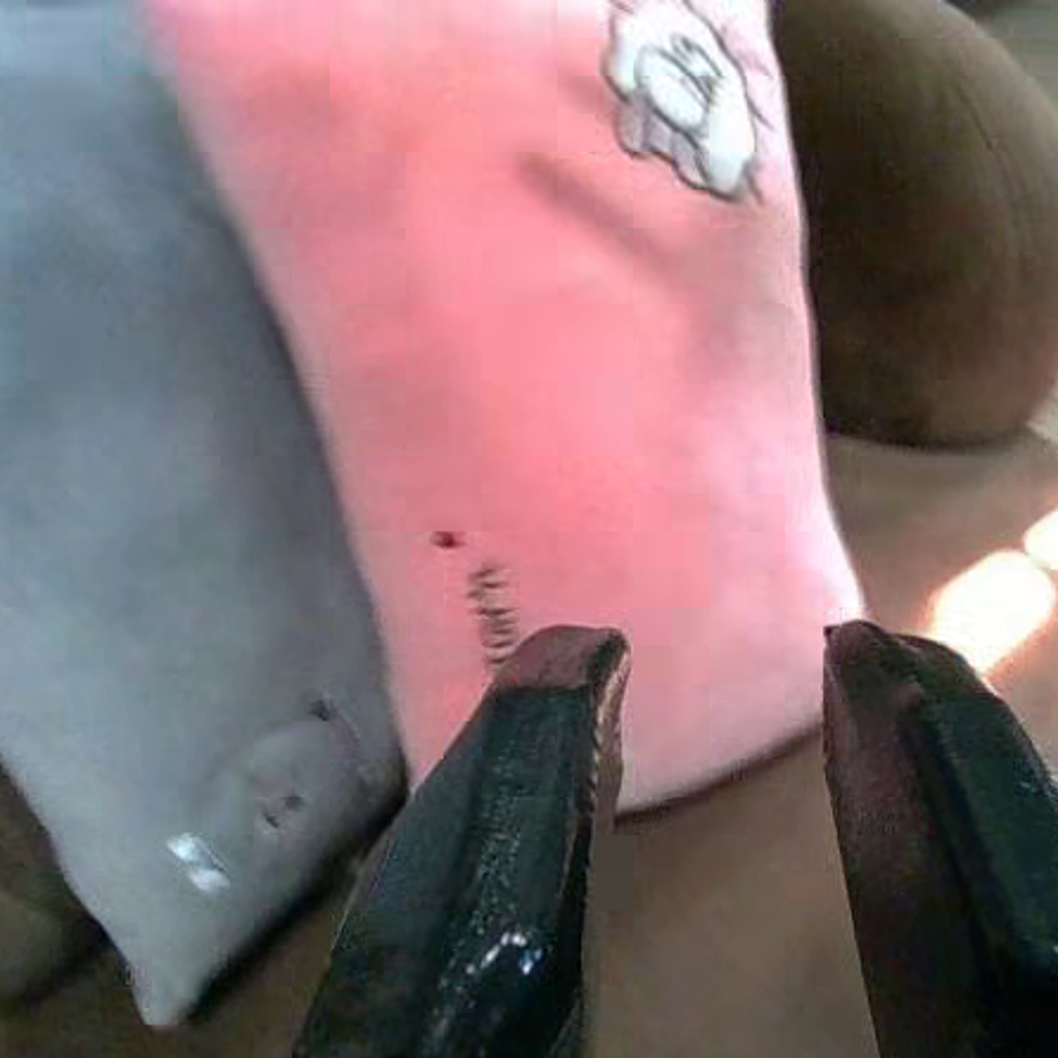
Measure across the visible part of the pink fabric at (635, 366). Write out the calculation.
True size ≈ 21.3 cm
Edge pixels: (317, 415), (810, 340)
Size in pixels = √((810 - 317)² + (415 - 340)²) = 499 px
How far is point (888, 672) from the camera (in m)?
0.085
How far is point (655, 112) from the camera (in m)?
0.369
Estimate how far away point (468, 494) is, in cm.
37.8
